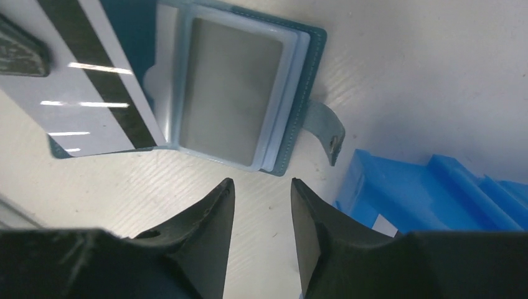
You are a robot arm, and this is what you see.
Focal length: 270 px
The distance separating the blue bin near (428, 197) from the fingertips is nine centimetres.
